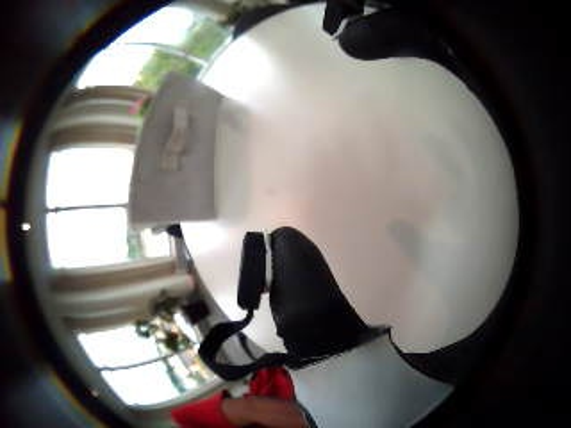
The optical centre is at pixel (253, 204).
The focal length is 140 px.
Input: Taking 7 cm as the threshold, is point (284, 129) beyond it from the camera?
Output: yes
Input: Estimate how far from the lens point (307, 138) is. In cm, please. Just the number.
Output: 13.7
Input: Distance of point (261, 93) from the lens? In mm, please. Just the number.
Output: 186
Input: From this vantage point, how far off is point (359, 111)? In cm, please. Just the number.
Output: 9.7
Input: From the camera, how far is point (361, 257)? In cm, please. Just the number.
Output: 9.9
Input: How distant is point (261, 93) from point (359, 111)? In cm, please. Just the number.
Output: 15.6
